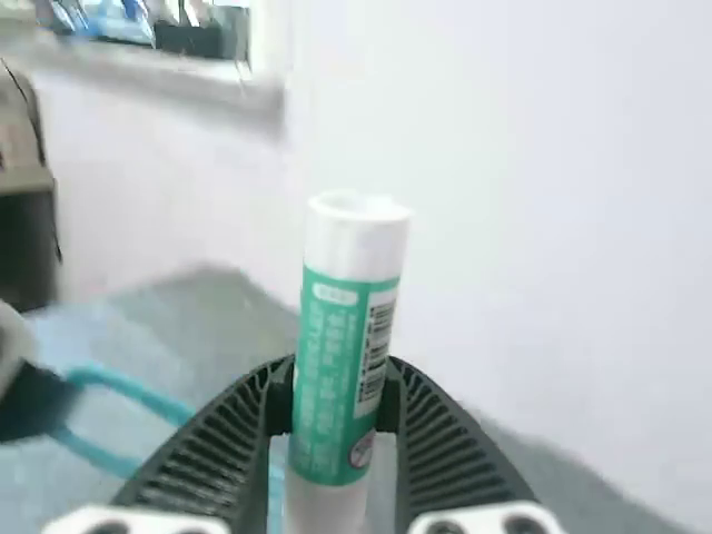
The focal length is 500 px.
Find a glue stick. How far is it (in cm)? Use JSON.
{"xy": [354, 247], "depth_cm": 9.6}
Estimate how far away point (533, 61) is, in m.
0.40
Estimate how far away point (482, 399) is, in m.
0.52
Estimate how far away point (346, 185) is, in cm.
55.6
